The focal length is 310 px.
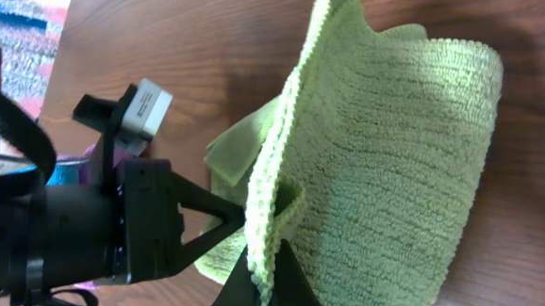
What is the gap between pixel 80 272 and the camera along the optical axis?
0.156m

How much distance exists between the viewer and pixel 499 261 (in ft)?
0.484

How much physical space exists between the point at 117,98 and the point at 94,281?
0.334 m

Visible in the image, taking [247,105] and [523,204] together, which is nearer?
[523,204]

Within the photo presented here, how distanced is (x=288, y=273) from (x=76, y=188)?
15.3cm

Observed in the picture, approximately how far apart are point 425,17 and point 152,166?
0.620 feet

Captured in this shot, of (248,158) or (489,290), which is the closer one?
(489,290)

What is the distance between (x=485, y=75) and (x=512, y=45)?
0.111 ft

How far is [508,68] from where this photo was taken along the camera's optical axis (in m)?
0.160

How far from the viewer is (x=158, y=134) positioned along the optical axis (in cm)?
35.3

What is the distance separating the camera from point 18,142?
12.4cm

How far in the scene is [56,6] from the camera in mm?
871

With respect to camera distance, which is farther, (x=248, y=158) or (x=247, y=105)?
(x=247, y=105)

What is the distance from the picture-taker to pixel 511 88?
0.517 feet

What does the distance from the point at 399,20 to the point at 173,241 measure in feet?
0.652

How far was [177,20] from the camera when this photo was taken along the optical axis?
1.243 feet

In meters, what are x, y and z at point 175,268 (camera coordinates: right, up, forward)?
(-0.055, -0.066, 0.174)

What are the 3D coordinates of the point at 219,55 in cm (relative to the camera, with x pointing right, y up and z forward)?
(-5.5, 10.1, 31.2)

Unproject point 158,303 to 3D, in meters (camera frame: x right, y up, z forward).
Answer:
(-0.111, -0.147, 0.294)

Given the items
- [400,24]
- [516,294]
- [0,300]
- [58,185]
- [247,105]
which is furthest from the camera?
[0,300]

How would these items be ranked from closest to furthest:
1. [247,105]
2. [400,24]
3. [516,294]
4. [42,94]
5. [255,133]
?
1. [516,294]
2. [400,24]
3. [255,133]
4. [247,105]
5. [42,94]

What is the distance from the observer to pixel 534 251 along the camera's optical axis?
141mm

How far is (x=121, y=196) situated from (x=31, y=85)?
0.937 meters
